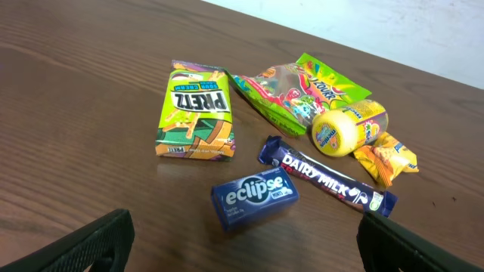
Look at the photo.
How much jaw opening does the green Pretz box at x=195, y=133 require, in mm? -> 73 mm
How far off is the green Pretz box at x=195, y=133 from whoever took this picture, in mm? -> 247 mm
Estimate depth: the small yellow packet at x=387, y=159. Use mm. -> 275 mm
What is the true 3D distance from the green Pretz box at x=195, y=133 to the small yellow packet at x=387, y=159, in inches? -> 8.4 in
